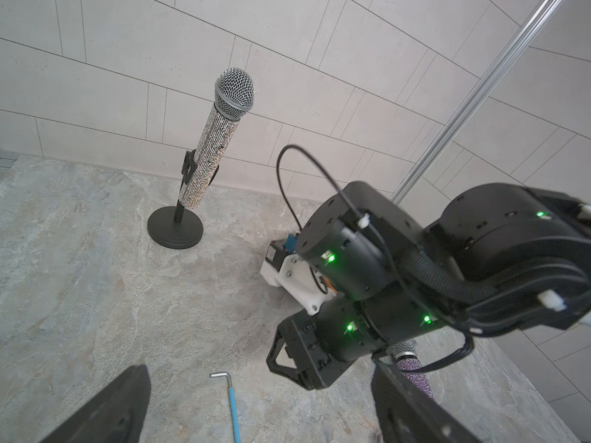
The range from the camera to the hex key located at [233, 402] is 12.0 inches.
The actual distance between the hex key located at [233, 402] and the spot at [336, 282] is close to 9.3 inches.
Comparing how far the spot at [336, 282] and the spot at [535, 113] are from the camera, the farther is the spot at [535, 113].
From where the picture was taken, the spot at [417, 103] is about 29.3 inches away.
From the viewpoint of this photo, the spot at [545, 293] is 6.1 inches away.
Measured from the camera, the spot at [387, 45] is 23.7 inches away.
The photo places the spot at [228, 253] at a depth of 18.9 inches.
